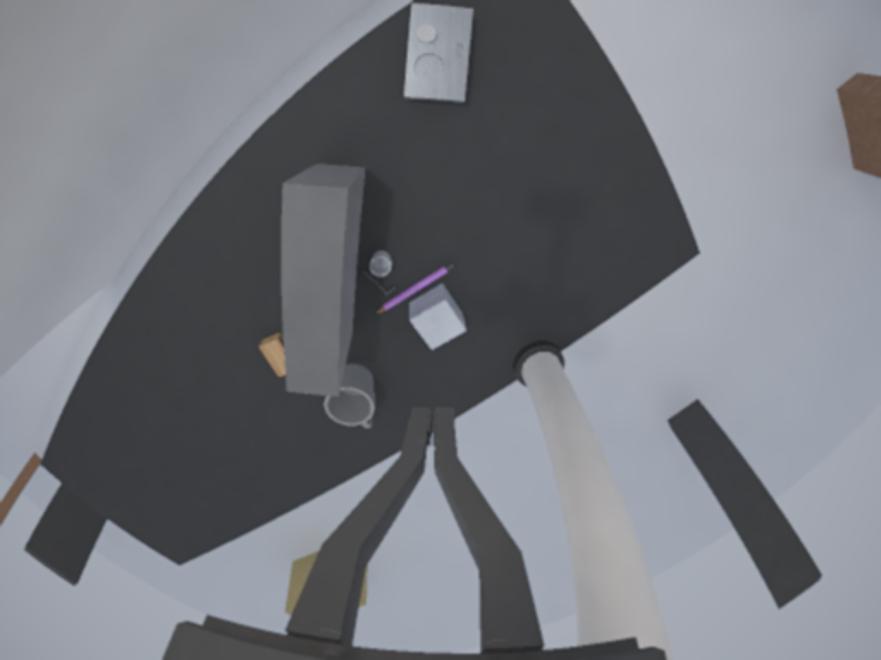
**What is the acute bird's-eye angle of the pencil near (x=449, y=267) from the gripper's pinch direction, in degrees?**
32

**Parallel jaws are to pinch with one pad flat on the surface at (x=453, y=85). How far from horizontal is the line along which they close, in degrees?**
90

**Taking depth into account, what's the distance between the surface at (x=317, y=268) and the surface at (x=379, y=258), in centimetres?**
17.6

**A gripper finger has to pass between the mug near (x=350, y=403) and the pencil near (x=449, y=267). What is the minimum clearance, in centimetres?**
10.3

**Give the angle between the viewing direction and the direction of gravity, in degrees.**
30

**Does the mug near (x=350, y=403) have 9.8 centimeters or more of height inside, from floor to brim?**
no

